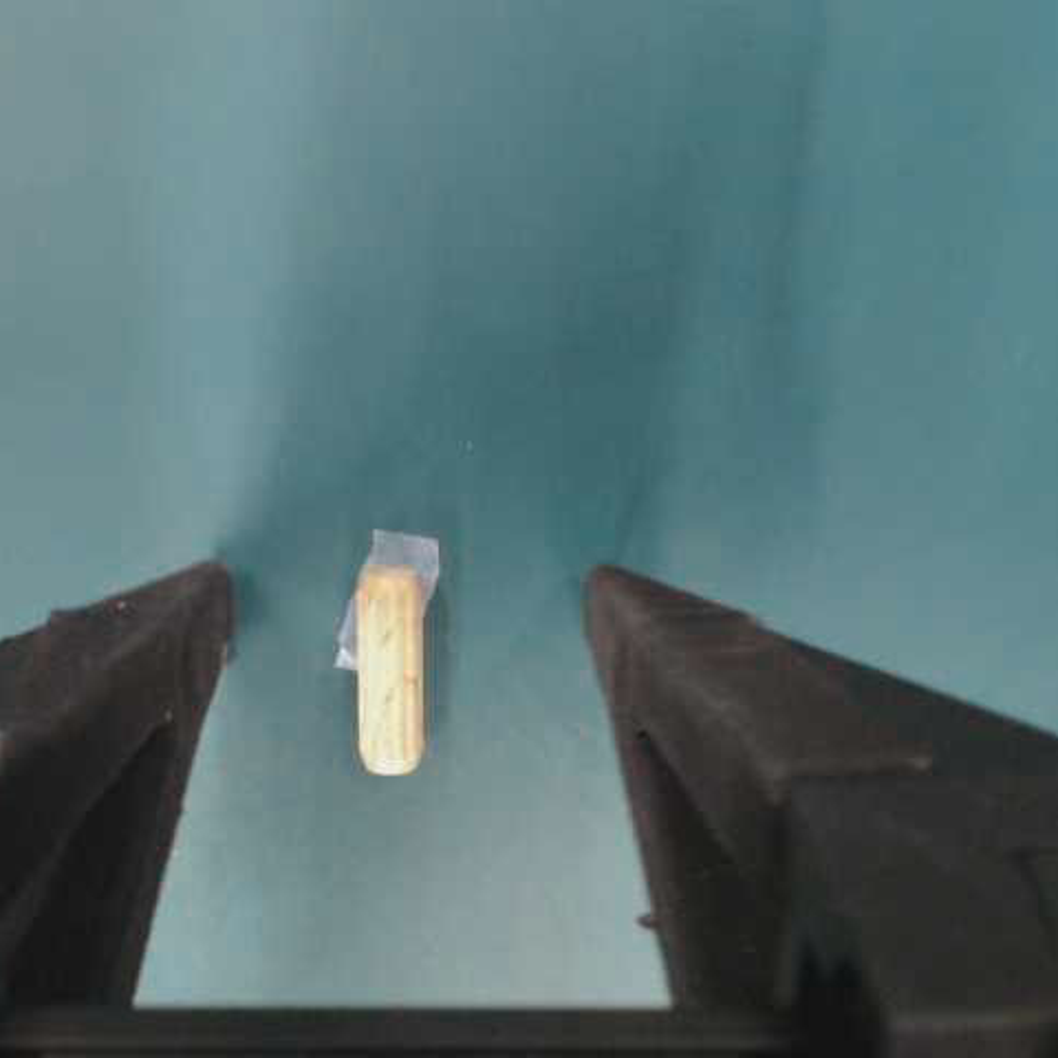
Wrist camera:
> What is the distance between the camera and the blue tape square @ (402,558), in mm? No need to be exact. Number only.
180
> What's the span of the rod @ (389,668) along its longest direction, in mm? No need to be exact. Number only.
26
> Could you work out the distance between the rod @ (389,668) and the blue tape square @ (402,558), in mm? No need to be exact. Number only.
14
